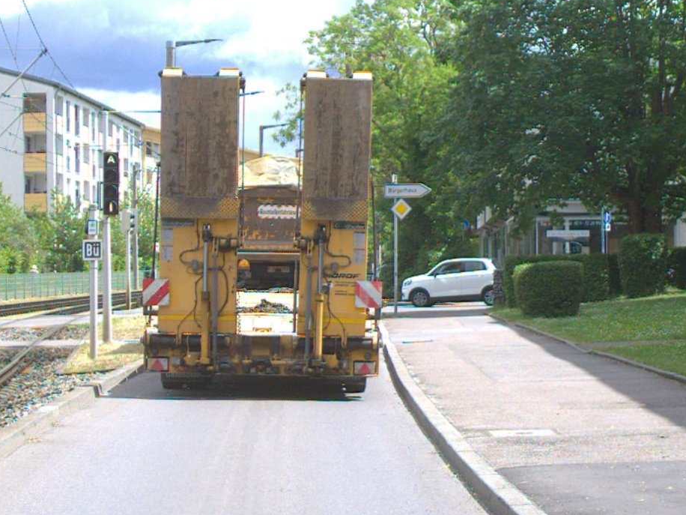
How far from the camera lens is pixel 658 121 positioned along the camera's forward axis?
71.7 meters

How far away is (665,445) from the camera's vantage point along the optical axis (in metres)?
18.4

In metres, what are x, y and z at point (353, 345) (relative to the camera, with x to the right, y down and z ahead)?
(0.11, 0.93, 27.12)

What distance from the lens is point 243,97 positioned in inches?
1060

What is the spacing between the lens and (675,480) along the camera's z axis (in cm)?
1582

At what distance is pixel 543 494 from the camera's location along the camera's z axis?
49.9 feet

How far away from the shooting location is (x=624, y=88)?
67848 millimetres

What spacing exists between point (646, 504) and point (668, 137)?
5440cm

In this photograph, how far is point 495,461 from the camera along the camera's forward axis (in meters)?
17.7

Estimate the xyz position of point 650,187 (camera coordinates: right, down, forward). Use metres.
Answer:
(8.67, -1.97, 72.73)

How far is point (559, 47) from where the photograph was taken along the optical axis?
229ft

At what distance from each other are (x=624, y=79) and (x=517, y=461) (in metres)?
50.9

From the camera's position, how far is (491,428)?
830 inches

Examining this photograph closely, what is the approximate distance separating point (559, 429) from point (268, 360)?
6.93 m

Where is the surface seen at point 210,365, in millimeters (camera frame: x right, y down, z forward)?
(-1403, 1136, 27136)

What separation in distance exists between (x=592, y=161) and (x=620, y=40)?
3.26 m
